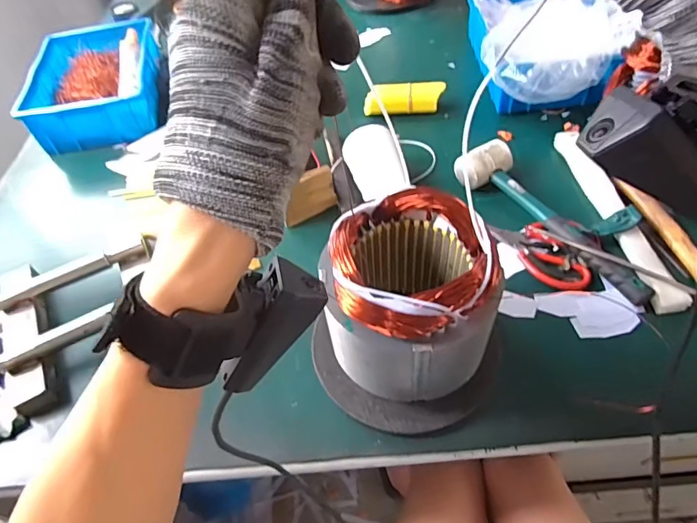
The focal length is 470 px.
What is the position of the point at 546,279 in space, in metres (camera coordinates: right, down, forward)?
(0.230, 0.021, 0.548)

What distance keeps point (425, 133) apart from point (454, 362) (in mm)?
461

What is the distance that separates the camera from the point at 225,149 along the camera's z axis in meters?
0.169

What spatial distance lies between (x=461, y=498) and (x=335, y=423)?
9.77 inches

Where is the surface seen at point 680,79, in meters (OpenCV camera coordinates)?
(0.138, -0.076, 0.196)

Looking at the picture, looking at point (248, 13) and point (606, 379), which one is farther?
point (606, 379)

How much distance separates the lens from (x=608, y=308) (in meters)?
0.522

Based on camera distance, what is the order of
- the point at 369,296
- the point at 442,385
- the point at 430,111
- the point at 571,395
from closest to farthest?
the point at 369,296, the point at 442,385, the point at 571,395, the point at 430,111

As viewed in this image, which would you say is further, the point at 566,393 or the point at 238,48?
the point at 566,393

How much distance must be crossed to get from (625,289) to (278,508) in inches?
34.91

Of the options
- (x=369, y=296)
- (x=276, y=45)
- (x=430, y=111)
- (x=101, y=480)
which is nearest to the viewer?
(x=276, y=45)

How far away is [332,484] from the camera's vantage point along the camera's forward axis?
1090 mm

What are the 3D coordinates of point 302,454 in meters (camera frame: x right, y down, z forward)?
(-0.045, 0.187, 0.458)

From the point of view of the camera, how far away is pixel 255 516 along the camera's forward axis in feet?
3.430

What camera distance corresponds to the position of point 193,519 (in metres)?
1.067

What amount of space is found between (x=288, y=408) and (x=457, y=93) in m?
0.587

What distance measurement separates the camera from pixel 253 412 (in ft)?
1.559

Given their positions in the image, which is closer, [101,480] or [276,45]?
[276,45]

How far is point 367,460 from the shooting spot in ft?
1.485

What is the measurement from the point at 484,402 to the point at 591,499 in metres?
0.420

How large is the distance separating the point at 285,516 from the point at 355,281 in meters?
0.897

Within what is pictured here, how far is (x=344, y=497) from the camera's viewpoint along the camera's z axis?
1.076 meters

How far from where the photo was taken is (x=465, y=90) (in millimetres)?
790
